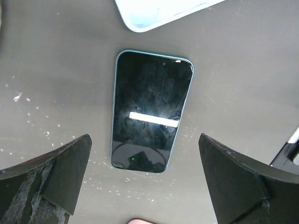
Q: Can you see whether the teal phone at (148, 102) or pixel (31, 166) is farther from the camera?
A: The teal phone at (148, 102).
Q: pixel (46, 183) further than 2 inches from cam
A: Yes.
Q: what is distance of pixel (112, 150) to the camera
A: 21.9 centimetres.
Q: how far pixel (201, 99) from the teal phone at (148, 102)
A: 5.6 centimetres.
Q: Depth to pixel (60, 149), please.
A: 10.7 centimetres.
